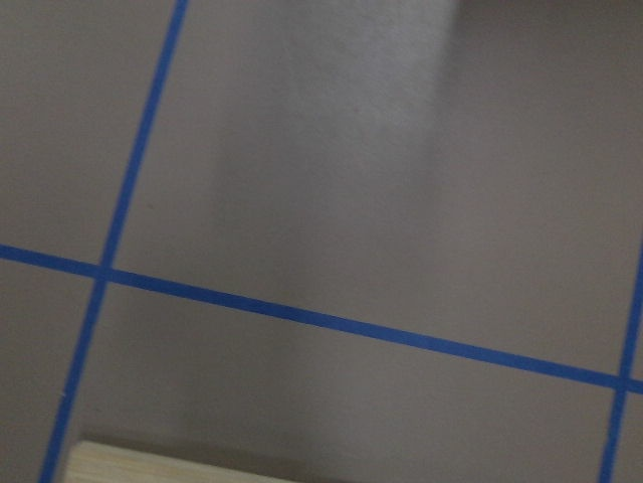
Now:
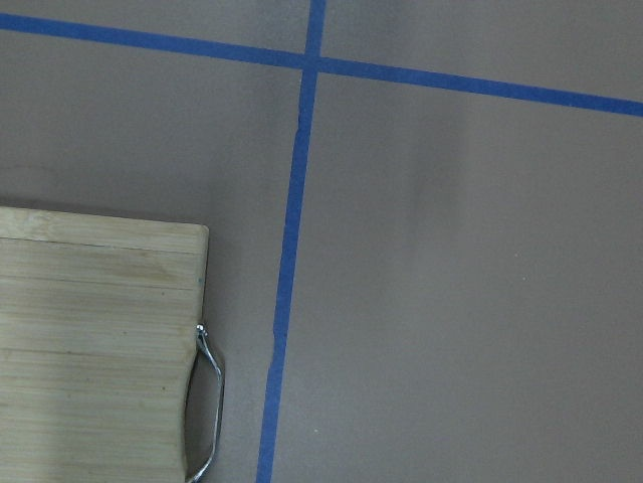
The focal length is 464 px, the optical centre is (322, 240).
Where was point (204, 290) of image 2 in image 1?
out of view
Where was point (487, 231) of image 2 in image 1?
out of view
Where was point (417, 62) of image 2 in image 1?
out of view
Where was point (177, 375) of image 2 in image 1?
out of view
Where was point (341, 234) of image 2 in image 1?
out of view
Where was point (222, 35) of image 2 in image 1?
[549, 354]
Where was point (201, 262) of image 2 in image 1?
out of view
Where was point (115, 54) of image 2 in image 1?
[457, 364]
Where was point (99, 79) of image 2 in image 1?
[443, 385]
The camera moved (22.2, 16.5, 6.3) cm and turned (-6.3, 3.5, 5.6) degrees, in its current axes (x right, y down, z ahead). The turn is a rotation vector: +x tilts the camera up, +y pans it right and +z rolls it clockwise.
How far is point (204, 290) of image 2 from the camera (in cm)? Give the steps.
In image 1: out of view, so can't triangulate
Depth by eye: about 30.6 cm
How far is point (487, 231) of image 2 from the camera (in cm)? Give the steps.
In image 1: out of view, so can't triangulate
Depth by eye: about 32.3 cm
